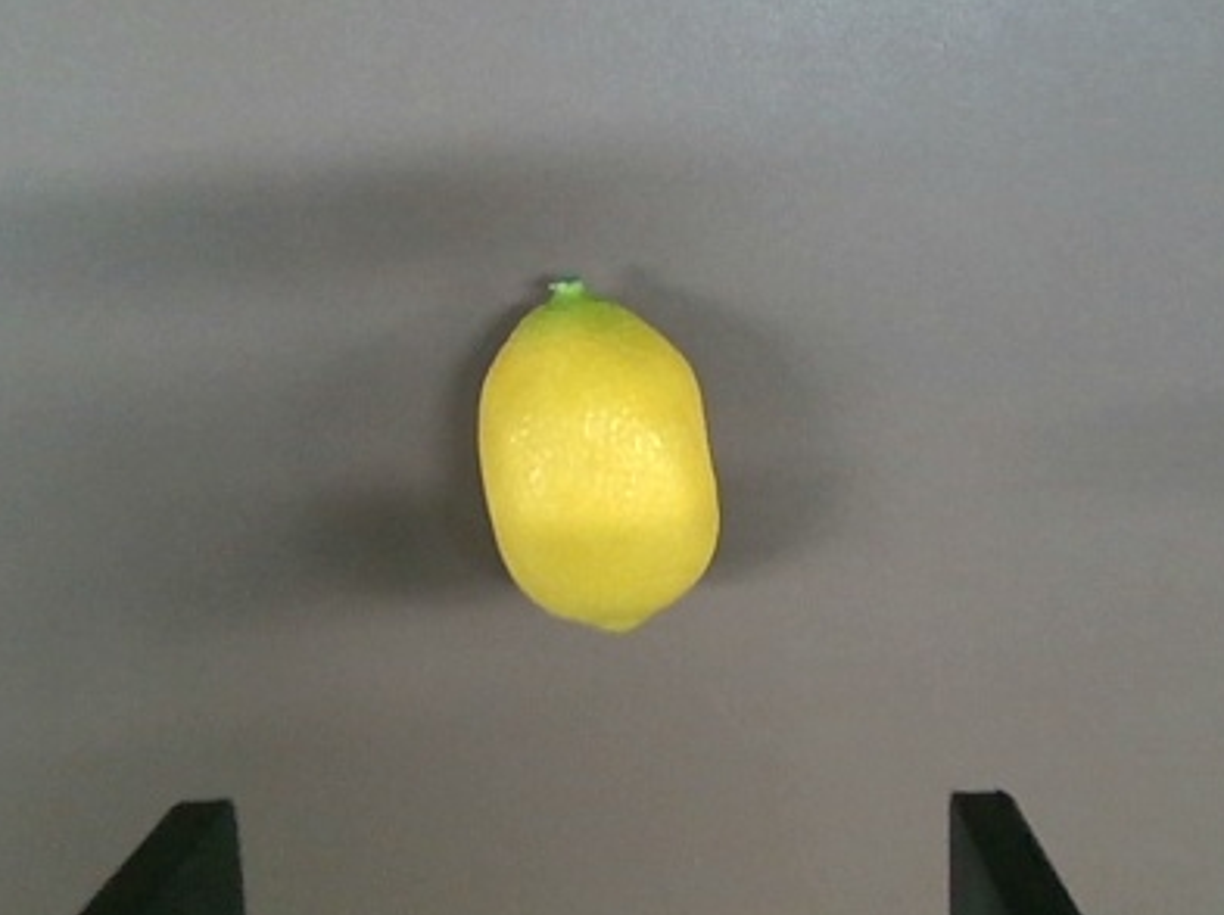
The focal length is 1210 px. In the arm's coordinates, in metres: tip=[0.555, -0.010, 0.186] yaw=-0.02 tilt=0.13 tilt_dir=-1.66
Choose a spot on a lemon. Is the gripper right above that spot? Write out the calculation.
Lemon: pixel (590, 415)
Where the gripper would land: (631, 485)
Gap right in the image ~ -0.010 m
Gap up in the image ~ 0.017 m
Image right, in the arm's axes = (cos(yaw), sin(yaw)) = (cos(-0.02), sin(-0.02)) = (1.000, -0.020)
Image up, in the arm's axes = (-sin(yaw), cos(yaw)) = (0.020, 1.000)
Move = gap right * image right + gap up * image up = -0.010 * (1.000, -0.020) + 0.017 * (0.020, 1.000) = (-0.010, 0.017) m
Target = tip + move = (0.555, -0.010) + (-0.010, 0.017) = (0.545, 0.007) m
Length of the move = sqrt((-0.010)**2 + 0.017**2) = 0.01972 m
Lined up (within 0.02 m)? 0.01972 < 0.02, so yes
